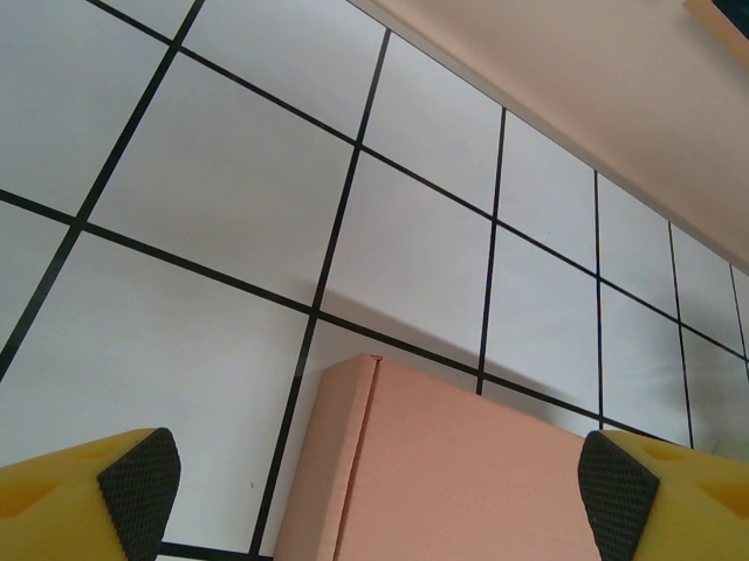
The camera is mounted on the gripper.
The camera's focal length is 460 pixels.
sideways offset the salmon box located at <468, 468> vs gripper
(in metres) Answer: 0.037 right
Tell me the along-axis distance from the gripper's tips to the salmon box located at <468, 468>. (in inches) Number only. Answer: 2.6
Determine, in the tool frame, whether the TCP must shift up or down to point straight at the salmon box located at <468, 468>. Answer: down
